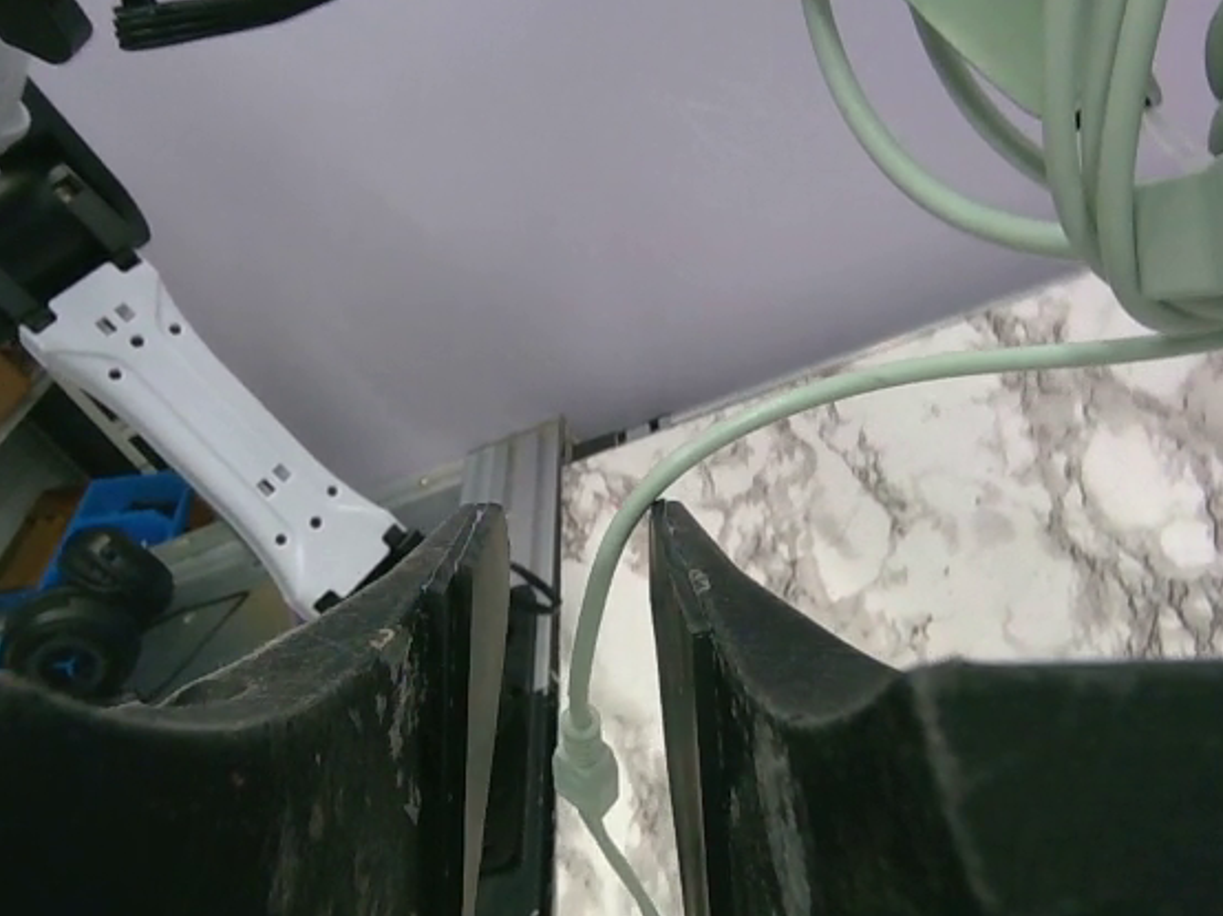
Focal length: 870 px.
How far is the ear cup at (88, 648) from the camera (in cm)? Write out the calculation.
Real size ≈ 10.0 cm
Edges: (10, 617), (133, 666)
Size in pixels = √((133 - 10)² + (666 - 617)²) = 132 px
Distance = focal length × real size / size in pixels = 870 × 10.0 / 132 = 65.9 cm
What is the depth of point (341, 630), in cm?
9.0
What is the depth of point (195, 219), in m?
0.652
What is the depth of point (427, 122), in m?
0.611
